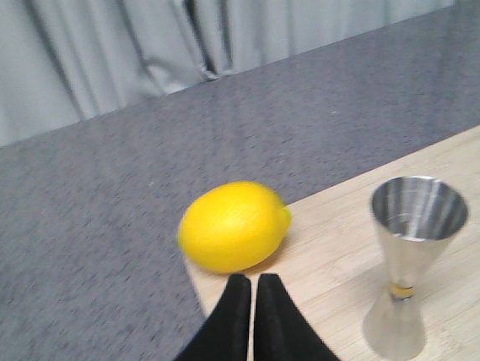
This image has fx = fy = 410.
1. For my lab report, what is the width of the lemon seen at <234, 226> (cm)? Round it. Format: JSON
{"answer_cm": 8}
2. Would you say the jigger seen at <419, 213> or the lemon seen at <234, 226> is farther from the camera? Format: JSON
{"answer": "lemon"}
